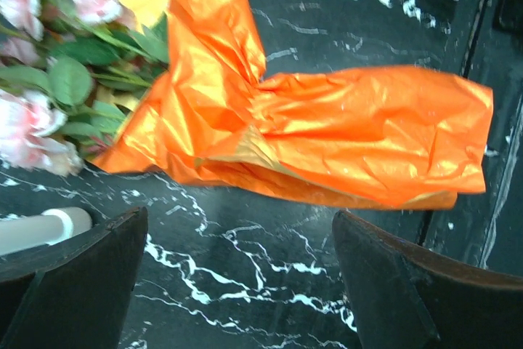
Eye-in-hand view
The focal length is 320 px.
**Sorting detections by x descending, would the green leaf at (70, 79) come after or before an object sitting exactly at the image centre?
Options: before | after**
after

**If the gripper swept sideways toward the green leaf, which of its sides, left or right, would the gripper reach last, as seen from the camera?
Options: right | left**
left

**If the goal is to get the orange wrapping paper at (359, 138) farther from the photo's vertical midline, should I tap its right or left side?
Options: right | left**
left

